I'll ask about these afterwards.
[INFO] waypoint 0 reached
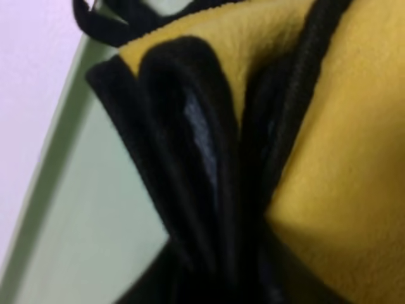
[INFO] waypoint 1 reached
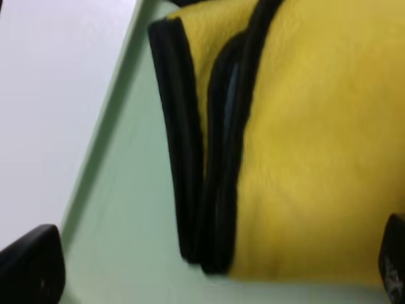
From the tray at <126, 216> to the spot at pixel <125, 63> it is 9.5cm.
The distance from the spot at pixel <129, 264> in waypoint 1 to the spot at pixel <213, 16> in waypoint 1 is 16.3cm.
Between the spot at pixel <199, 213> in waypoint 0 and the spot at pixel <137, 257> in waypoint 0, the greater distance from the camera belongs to the spot at pixel <137, 257> in waypoint 0.
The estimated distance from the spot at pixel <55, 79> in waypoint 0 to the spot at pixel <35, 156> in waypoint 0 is 4.1cm.
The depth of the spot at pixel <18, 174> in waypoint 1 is 25.6cm.
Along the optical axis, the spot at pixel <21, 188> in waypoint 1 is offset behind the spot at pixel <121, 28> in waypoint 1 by 3.8cm.
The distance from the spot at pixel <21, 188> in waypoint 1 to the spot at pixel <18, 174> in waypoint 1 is 1.0cm.
